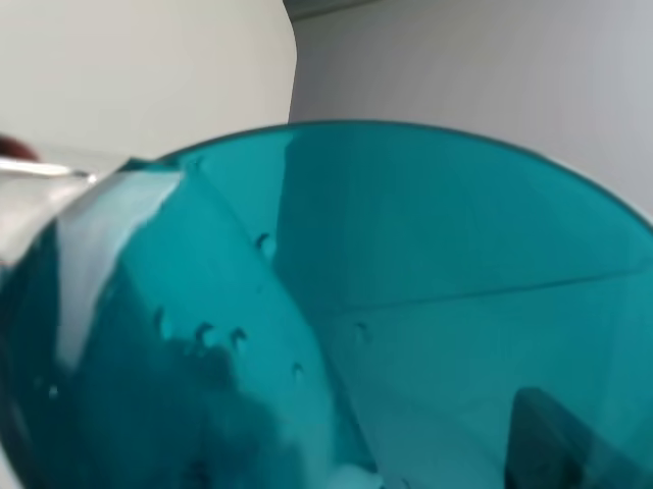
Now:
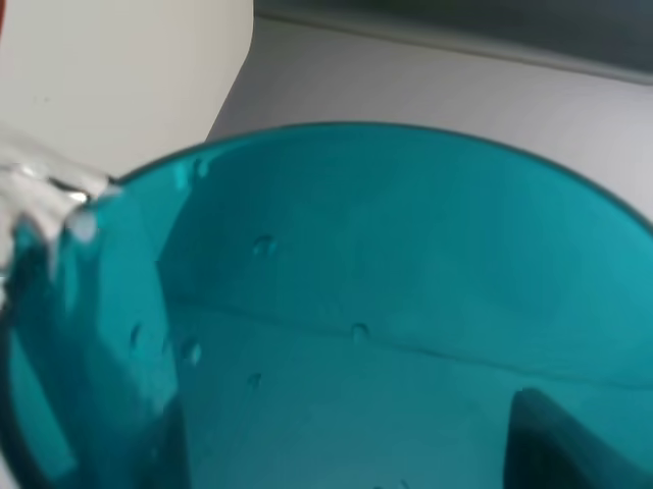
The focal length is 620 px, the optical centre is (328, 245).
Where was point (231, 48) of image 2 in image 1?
[279, 60]
